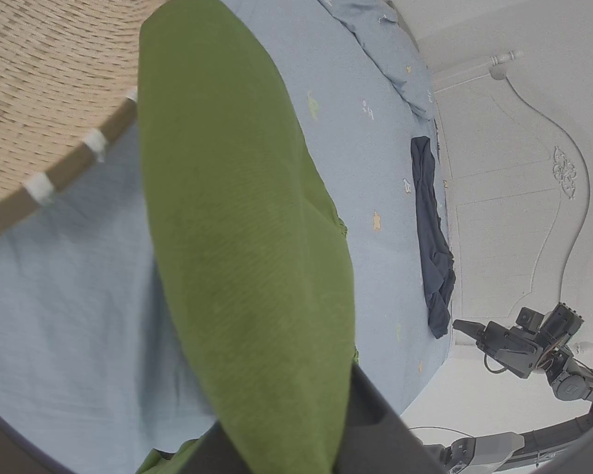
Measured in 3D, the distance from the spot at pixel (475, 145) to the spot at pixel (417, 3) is 1041 millimetres.
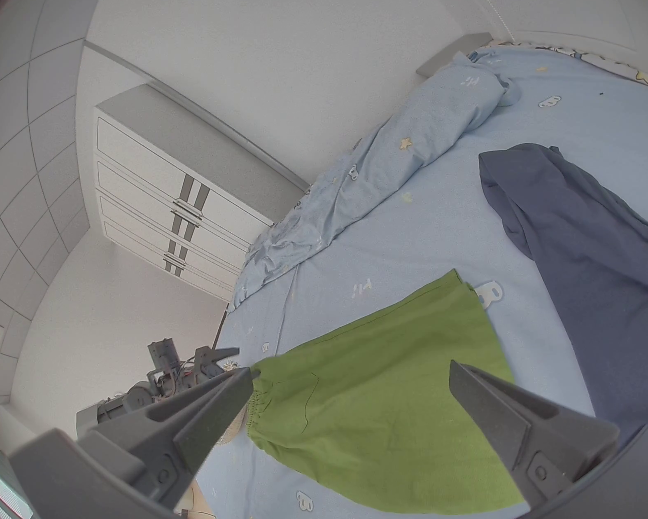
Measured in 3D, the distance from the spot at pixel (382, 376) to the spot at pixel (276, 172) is 1677 millimetres.
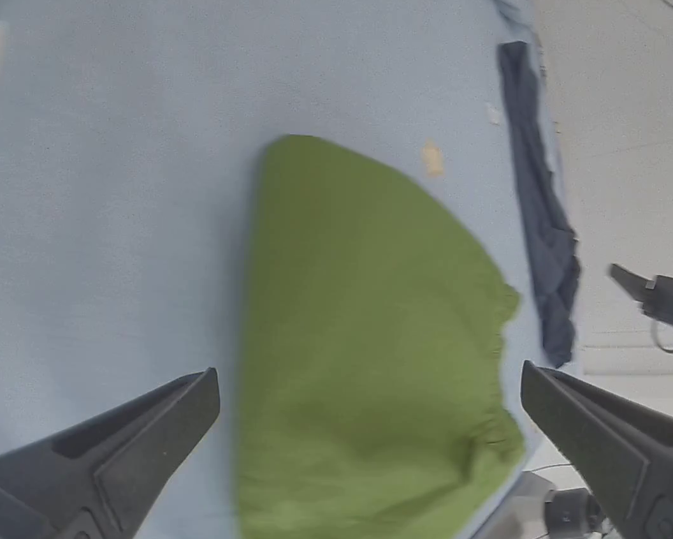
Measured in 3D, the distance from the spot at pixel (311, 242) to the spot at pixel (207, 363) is 74 millimetres.
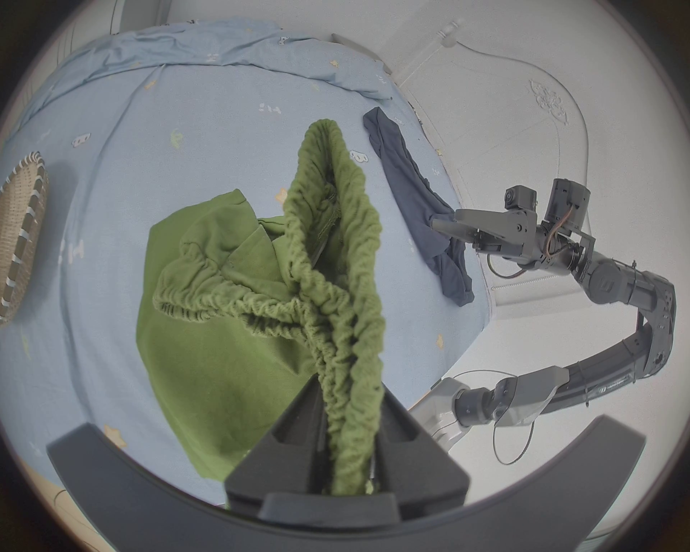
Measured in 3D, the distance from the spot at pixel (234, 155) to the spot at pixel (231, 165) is 23 millimetres.
